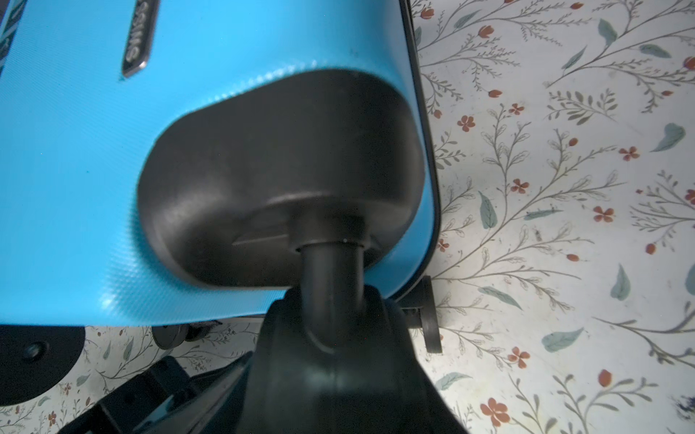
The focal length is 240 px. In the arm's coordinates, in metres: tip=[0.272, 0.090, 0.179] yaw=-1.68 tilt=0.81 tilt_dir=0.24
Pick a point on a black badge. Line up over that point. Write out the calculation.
Black badge: pixel (138, 46)
Going straight down, the gripper lands at: (332, 350)
Gap right in the picture ≈ -0.052 m
Gap up in the picture ≈ 0.101 m
Picture right, in the arm's axes = (cos(yaw), sin(yaw)) = (cos(-1.68), sin(-1.68)) = (-0.109, -0.994)
Picture up, in the arm's axes = (-sin(yaw), cos(yaw)) = (0.994, -0.109)
Move = gap right × picture right + gap up × picture up = -0.052 × (-0.109, -0.994) + 0.101 × (0.994, -0.109) = (0.106, 0.041) m
Target = tip + move = (0.272, 0.090) + (0.106, 0.041) = (0.378, 0.131) m
Distance to move = √(0.106² + 0.041²) = 0.114 m
Lined up to begin with (within 0.02 m)? 0.114 ≥ 0.02, so no
